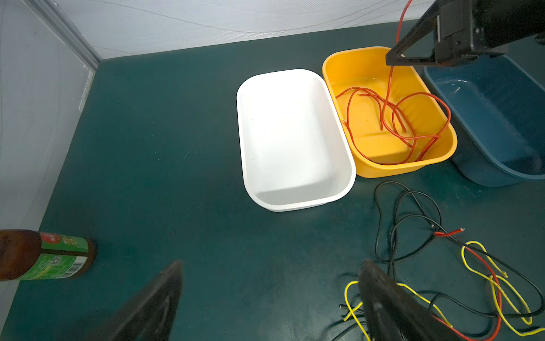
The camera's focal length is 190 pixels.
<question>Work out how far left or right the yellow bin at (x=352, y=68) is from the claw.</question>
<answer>right by 18.4 centimetres</answer>
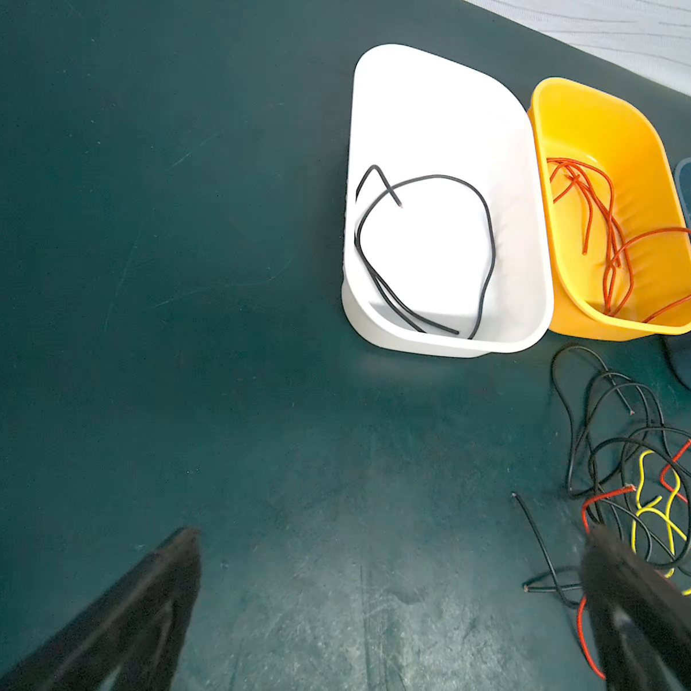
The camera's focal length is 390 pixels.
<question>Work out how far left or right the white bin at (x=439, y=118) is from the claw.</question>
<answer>right by 5.4 centimetres</answer>
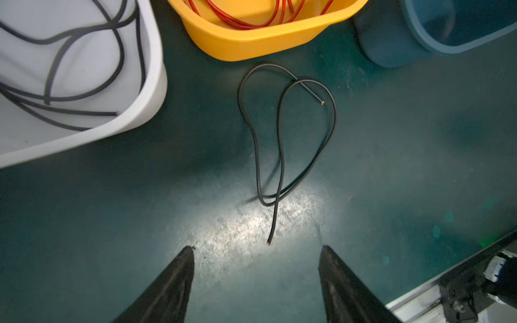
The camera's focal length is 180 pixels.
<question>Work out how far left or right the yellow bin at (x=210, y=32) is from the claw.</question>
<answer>left by 2.6 centimetres</answer>
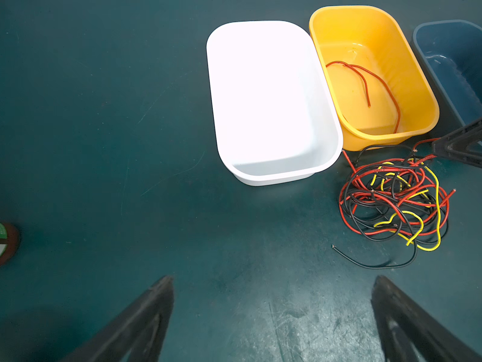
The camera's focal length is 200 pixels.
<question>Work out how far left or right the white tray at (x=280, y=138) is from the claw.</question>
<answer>right by 1.8 centimetres</answer>
